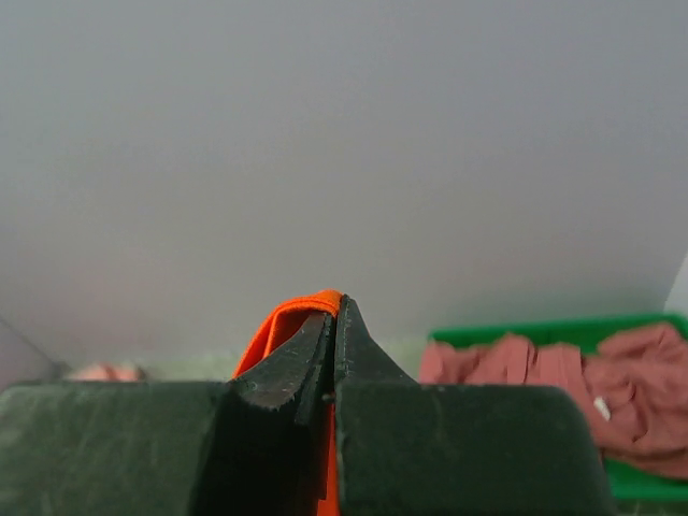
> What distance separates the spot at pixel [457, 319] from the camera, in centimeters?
71.3 centimeters
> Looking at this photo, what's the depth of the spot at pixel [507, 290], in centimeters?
65.4 centimeters
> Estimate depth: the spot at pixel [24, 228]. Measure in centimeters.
63.7 centimeters
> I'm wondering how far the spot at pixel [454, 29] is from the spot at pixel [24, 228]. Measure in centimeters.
66.6 centimeters
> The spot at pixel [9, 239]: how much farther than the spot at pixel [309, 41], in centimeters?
23.6 centimeters
